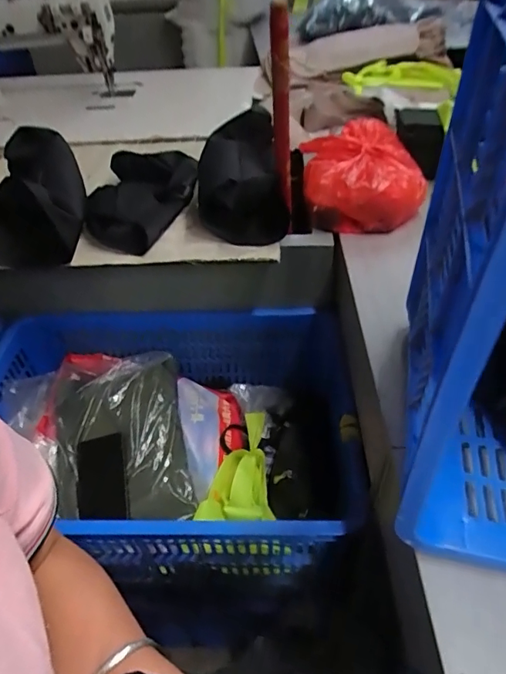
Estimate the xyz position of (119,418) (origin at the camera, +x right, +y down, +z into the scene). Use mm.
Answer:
(-227, 139, 802)

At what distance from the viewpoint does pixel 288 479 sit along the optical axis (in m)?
0.78

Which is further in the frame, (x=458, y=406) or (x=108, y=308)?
(x=108, y=308)

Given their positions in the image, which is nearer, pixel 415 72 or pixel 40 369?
pixel 40 369

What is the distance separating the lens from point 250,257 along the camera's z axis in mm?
728

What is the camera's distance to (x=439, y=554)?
409 mm

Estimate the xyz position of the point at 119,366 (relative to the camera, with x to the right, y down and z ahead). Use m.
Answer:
(-0.244, 0.054, 0.857)

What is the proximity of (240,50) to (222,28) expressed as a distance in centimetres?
20.6

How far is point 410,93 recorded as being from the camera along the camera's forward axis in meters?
1.01

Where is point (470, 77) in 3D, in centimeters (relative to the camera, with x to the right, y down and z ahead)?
(19.0, -22.7, 41.2)

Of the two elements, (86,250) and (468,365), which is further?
(86,250)

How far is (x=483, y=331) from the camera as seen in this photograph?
0.842 feet

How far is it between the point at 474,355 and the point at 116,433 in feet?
2.13

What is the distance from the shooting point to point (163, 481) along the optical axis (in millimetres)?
756

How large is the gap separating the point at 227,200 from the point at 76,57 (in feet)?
2.61

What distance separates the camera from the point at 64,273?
745 millimetres

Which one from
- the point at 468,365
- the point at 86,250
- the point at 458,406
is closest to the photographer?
the point at 468,365

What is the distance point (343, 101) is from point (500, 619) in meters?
0.91

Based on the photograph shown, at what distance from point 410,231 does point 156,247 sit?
15.89 inches

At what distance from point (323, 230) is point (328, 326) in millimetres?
172

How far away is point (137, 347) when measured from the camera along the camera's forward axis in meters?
0.88

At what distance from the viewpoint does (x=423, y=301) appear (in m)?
0.48

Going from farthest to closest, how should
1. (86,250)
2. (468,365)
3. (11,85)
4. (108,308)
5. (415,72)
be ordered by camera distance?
(11,85) > (415,72) > (108,308) > (86,250) > (468,365)
